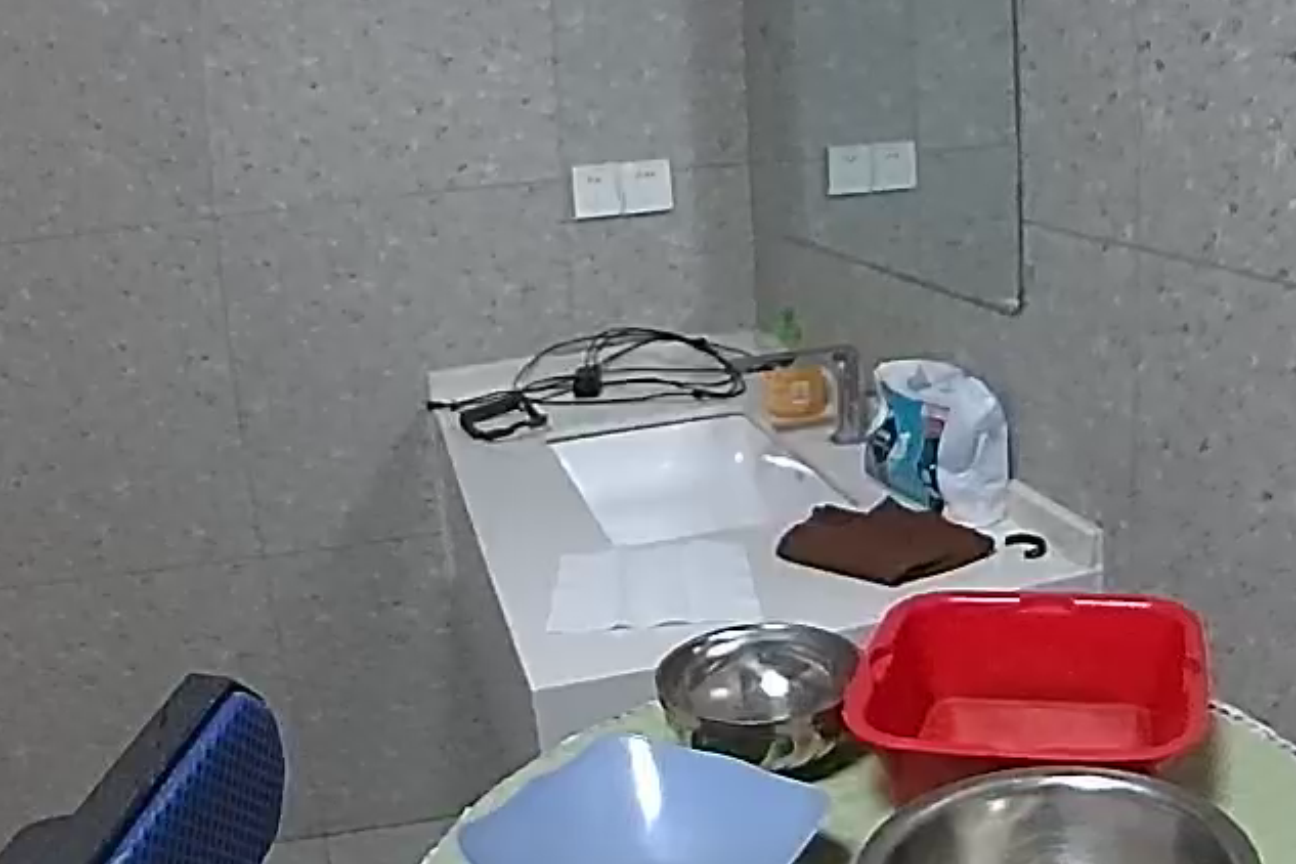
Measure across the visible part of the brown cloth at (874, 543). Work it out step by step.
Physical size ≈ 23.5 cm
Endpoints: (779, 543), (991, 543)
Apparent size = 991 - 779 = 212 px
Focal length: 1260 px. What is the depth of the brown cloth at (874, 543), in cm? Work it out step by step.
Depth = focal length * physical size / apparent size = 1260 * 23.5 / 212 = 139.7 cm
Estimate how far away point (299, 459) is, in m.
2.05
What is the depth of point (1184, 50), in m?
1.05
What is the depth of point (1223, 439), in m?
1.06
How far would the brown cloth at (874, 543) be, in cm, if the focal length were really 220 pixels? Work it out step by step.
Depth = focal length * physical size / apparent size = 220 * 23.5 / 212 = 24.4 cm
